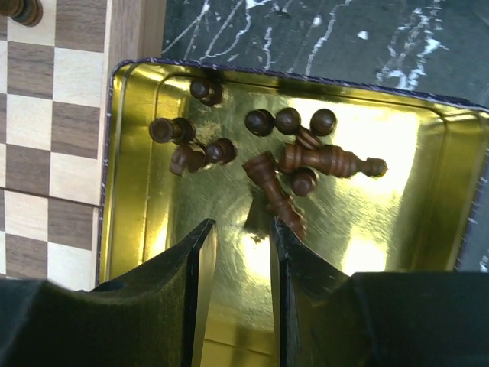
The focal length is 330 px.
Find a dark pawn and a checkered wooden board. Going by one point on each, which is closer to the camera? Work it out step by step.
Dark pawn: at (258, 120), depth ≈ 16.8 cm
Checkered wooden board: at (20, 76), depth ≈ 19.2 cm
Comparison: 16.8 < 19.2
Answer: dark pawn
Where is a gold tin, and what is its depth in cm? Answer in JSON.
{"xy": [386, 222], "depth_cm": 19.3}
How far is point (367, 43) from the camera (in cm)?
18.4
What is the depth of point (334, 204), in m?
0.20
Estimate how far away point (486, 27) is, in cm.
17.4
